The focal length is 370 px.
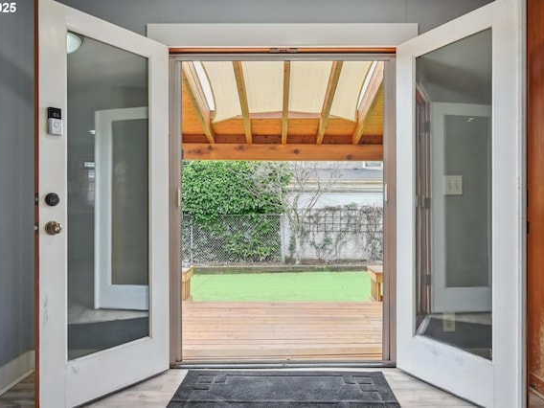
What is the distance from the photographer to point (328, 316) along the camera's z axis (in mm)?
3559

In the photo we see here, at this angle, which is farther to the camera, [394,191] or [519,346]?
[394,191]

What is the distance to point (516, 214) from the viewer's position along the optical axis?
1660 mm

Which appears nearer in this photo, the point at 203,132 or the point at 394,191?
the point at 394,191

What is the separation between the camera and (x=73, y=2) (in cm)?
218

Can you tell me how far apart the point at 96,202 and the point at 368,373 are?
1.78 m

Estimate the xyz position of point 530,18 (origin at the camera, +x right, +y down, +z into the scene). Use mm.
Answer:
(1341, -963, 1911)

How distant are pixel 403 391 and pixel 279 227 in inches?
191

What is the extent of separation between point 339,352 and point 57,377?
1695 mm

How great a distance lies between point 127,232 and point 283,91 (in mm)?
2779

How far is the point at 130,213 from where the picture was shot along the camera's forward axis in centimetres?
209

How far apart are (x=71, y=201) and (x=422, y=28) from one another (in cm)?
215

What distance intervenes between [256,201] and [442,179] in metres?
5.02

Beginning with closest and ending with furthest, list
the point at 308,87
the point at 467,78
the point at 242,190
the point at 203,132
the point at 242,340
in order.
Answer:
the point at 467,78, the point at 242,340, the point at 308,87, the point at 203,132, the point at 242,190

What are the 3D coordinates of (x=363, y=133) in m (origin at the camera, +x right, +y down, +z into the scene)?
(1.37, -1.05, 5.54)

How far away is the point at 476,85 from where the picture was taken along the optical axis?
1.87 m

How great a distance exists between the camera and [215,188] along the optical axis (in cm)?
690

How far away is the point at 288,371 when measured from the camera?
219cm

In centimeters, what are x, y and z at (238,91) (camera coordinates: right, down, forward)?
(-37, -125, 414)

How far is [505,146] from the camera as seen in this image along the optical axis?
67.1 inches

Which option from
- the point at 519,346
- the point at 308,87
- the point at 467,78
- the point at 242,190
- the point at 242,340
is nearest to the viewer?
the point at 519,346

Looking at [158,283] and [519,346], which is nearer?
[519,346]

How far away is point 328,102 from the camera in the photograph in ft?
14.3
